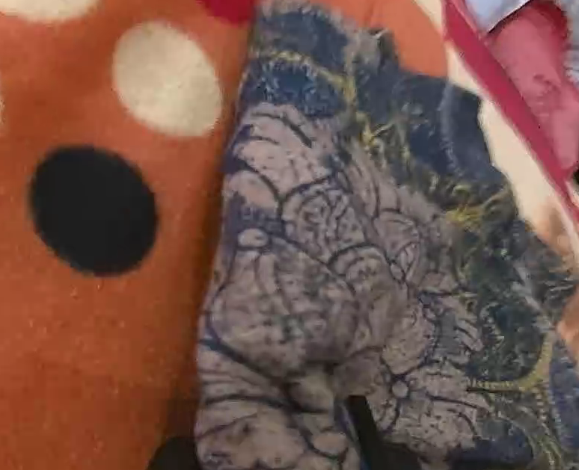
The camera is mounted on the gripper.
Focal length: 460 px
Does the photo show a patterned garment? Yes or no?
Answer: yes
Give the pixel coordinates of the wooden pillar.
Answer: wooden pillar not visible
